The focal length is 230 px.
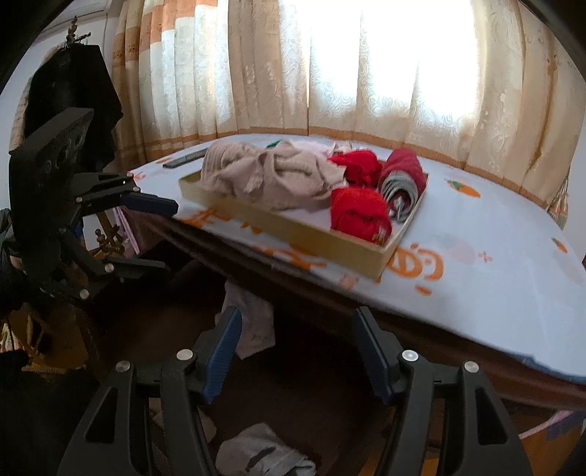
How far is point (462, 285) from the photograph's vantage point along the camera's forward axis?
160 mm

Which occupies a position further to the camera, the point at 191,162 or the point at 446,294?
the point at 191,162

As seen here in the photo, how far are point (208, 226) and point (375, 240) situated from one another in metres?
0.179

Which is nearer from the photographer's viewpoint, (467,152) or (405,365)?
(405,365)

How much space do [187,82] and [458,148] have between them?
113.9 cm

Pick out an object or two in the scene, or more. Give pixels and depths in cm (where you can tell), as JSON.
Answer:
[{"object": "dark red roll", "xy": [403, 176], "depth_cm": 22.2}, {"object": "blue-white tabletop", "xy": [494, 256]}]

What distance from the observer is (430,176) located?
40.2 centimetres

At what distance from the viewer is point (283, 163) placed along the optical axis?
22.9 cm

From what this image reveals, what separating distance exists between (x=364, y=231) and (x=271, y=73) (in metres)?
0.791

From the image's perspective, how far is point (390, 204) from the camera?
0.238m

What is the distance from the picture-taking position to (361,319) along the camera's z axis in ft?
0.324

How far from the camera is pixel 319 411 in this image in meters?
0.218

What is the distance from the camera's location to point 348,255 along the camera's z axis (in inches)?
7.04

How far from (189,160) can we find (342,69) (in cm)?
53.5

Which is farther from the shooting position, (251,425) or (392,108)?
(392,108)

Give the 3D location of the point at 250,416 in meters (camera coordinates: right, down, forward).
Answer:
(-0.052, 0.196, 0.215)

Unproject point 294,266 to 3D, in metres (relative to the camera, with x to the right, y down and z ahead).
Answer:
(0.000, 0.011, 0.190)

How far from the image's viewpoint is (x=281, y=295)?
202 millimetres
